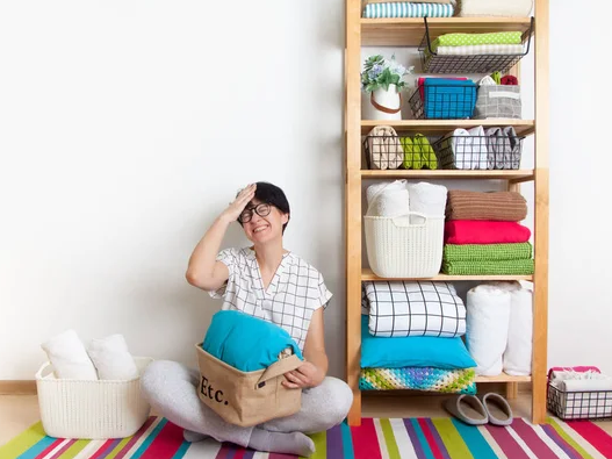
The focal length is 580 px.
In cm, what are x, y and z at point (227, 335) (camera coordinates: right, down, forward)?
(-25, 34, 184)

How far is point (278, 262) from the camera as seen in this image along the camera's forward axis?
2127 mm

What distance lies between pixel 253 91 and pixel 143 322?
111 centimetres

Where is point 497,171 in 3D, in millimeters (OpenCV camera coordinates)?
(700, -212, 2125)

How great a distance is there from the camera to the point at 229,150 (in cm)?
247

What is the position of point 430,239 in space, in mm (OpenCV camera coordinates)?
(443, 37, 2071)

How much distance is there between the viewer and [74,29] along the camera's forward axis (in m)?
2.47

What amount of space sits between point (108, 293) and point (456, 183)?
1589 millimetres

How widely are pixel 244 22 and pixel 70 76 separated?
2.58 feet

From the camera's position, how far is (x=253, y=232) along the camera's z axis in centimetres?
205

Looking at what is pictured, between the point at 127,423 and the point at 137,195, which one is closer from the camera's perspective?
the point at 127,423

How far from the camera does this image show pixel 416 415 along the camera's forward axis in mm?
2273

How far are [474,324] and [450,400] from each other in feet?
1.32

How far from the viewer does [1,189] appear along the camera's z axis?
8.27 ft

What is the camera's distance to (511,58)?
7.15ft

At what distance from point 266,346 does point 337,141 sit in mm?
1057

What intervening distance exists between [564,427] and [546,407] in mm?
137

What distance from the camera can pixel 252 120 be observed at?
2463 mm

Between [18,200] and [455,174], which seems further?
[18,200]

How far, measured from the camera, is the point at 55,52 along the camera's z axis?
2473mm
